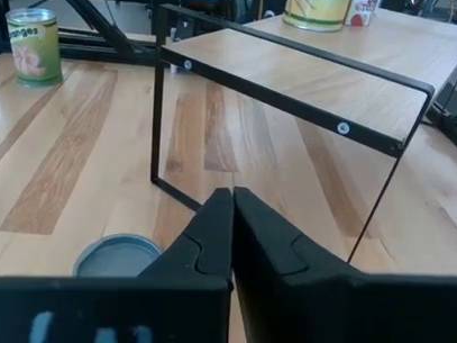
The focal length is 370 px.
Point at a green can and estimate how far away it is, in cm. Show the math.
Pixel: (30, 21)
Edges: (30, 9), (39, 86)
Span in the image = √((39 − 30)² + (86 − 9)²) = 78 px
Physical span ≈ 11.0 cm
Depth = focal length × physical span / span in the image = 370 × 11.0 / 78 = 52.2 cm
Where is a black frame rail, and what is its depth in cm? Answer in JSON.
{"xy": [387, 145], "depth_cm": 21.4}
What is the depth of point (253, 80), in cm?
26.4
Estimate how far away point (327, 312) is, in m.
0.045
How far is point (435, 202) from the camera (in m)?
0.398
